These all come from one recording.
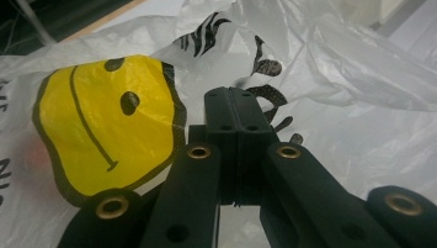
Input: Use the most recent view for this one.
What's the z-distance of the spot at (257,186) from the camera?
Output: 8.8 cm
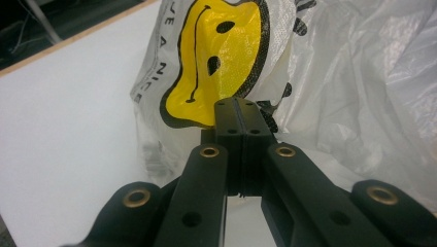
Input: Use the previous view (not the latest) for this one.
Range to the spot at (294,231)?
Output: 6.1 cm
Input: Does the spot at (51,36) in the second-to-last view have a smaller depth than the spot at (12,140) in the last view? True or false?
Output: False
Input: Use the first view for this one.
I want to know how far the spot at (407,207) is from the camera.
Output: 5.9 cm
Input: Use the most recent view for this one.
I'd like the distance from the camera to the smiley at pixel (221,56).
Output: 14.9 cm
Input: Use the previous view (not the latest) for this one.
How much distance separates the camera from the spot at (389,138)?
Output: 24.4 cm
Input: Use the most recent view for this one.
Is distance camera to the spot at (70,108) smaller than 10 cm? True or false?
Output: False
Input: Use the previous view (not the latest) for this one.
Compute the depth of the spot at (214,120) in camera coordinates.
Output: 9.2 cm
